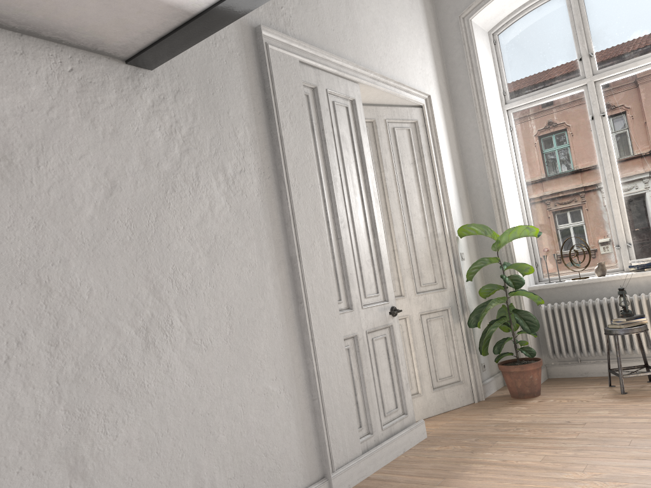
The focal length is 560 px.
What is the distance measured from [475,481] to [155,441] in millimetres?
1854

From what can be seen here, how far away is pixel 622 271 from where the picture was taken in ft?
18.0

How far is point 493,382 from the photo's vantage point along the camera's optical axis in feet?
18.0

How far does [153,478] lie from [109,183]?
51.8 inches

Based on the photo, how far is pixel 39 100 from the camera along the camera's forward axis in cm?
234

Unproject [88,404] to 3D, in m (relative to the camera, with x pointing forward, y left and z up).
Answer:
(2.28, 0.96, -0.63)

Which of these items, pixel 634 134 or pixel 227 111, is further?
pixel 634 134

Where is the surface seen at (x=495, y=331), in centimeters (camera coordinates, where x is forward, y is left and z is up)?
(575, -173, -84)

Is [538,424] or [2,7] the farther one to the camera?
[538,424]

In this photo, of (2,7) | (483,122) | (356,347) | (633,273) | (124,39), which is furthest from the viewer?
(483,122)

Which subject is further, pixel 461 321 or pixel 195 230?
pixel 461 321

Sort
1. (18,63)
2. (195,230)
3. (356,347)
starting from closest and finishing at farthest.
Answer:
(18,63) → (195,230) → (356,347)

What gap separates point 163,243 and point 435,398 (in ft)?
10.3

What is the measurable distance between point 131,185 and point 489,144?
409 cm

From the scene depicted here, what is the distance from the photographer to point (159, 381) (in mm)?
2560

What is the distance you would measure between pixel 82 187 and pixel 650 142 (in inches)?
200

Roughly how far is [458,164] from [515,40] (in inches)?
60.8

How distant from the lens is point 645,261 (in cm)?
516

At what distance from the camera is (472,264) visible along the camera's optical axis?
5.18 m

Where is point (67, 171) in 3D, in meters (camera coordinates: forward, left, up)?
(2.38, 1.09, 0.33)

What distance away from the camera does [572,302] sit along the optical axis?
5557mm

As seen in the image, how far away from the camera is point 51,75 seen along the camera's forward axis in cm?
240

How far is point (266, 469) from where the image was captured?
298 cm
